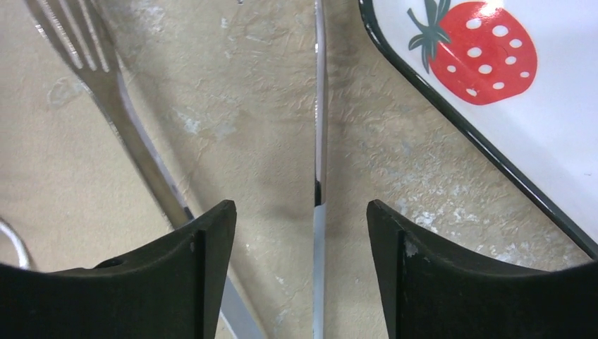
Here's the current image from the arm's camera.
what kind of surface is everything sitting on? Speckled beige-grey, stone-like surface
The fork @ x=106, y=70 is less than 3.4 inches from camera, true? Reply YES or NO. NO
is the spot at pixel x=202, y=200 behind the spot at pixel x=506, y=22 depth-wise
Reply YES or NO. YES
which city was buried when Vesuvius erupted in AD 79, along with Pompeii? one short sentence Herculaneum was buried along with Pompeii.
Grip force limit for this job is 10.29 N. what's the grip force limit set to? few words 10.29 N
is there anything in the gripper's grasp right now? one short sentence No, the gripper isn't holding anything.
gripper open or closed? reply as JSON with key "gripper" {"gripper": "open"}
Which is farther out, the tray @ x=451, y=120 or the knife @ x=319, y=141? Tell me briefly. The knife.
